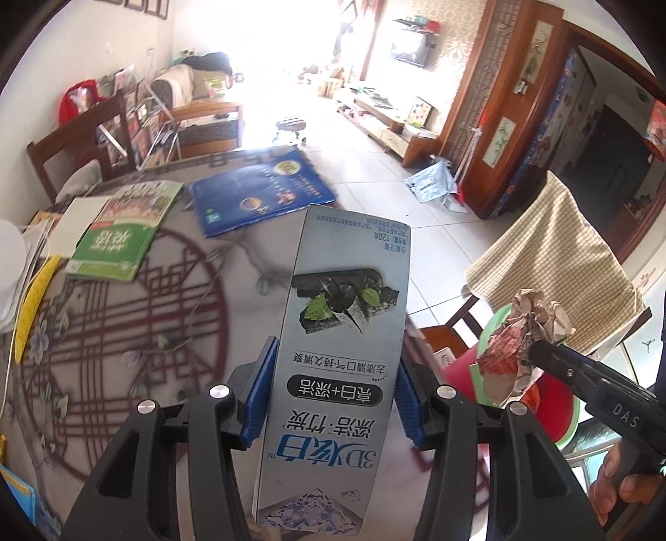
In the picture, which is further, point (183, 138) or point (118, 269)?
point (183, 138)

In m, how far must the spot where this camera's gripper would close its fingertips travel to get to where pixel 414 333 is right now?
0.23

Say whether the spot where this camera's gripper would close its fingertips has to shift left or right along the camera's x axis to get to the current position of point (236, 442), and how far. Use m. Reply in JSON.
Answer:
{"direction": "left", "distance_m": 0.028}

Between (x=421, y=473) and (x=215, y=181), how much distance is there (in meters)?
0.59

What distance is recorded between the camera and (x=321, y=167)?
2.04 m

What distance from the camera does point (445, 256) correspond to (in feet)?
5.24

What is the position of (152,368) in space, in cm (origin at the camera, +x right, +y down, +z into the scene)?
(-21.6, 10.6, 23.8)

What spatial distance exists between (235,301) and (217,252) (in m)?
0.10

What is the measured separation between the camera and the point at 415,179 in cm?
207.0

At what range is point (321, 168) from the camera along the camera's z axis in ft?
6.65

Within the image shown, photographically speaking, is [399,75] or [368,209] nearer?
[368,209]

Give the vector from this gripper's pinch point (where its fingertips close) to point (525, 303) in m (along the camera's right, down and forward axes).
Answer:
(0.152, -0.017, 0.030)

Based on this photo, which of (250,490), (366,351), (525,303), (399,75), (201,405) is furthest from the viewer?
(399,75)

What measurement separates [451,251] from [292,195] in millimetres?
1491

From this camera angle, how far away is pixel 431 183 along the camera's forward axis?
1986 mm

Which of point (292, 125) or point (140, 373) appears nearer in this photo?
point (140, 373)

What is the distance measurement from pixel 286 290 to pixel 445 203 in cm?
205.4

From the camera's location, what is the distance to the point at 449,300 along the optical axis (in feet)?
4.51

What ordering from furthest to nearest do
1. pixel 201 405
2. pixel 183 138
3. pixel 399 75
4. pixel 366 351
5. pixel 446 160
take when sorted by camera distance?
1. pixel 399 75
2. pixel 446 160
3. pixel 183 138
4. pixel 366 351
5. pixel 201 405

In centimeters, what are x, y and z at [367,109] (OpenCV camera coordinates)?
(40.7, -205.2, 255.7)

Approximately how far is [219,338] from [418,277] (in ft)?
4.30

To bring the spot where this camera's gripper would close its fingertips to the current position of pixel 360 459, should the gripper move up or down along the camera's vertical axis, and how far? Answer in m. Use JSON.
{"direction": "down", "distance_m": 0.035}

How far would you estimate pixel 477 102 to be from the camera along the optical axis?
1.55 meters

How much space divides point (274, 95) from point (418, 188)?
3.25 m

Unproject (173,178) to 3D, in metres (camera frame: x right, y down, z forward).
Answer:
(-0.360, -0.231, 0.461)

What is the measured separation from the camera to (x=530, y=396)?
31.9 cm

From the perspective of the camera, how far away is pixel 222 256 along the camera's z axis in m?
0.35
